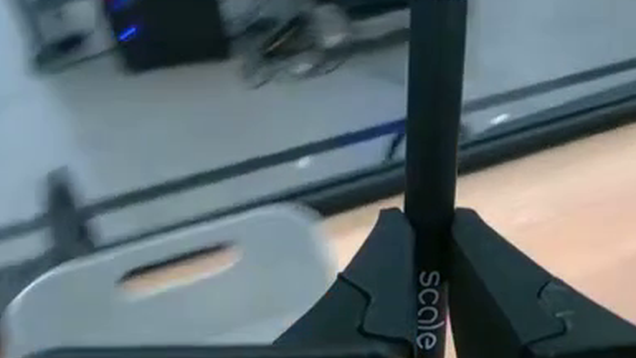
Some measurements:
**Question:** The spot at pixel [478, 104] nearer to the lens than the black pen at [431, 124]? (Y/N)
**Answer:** N

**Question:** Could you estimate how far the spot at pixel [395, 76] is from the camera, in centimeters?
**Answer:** 218.6

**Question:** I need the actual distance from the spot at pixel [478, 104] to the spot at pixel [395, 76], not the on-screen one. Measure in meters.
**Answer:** 0.389

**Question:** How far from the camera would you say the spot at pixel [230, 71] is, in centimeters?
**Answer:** 235.0

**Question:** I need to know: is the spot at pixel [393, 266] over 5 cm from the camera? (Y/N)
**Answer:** Y

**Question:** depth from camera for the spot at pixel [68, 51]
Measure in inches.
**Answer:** 103.8

